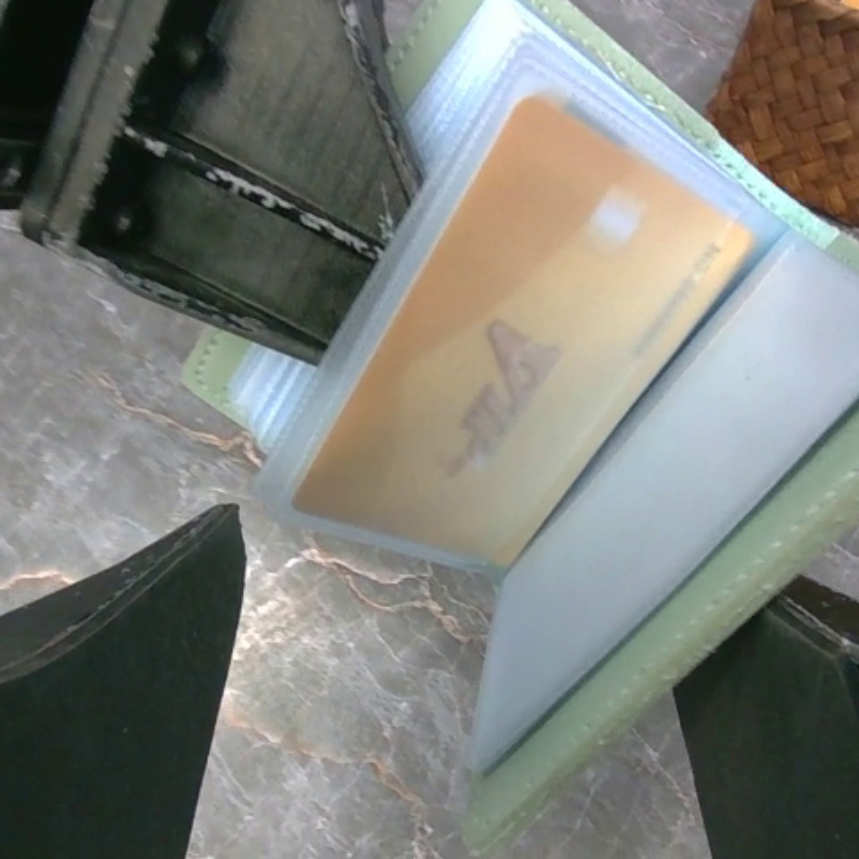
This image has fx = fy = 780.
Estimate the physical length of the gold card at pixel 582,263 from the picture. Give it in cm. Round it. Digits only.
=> 8
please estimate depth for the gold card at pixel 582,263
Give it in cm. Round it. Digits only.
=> 13
